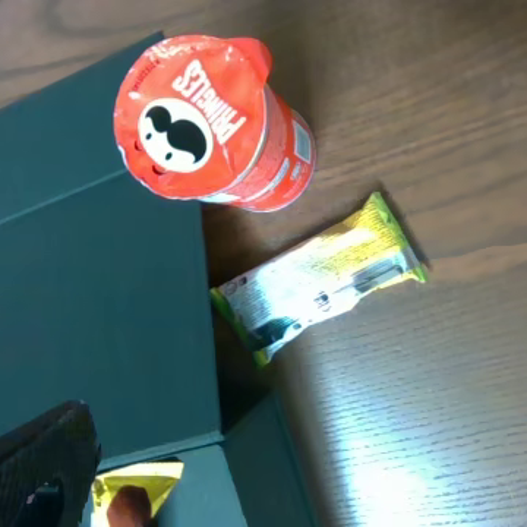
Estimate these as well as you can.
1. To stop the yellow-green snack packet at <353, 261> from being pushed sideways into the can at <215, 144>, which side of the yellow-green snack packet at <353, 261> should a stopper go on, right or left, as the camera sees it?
Left
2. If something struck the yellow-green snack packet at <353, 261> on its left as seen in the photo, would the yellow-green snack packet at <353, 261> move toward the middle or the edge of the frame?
The edge
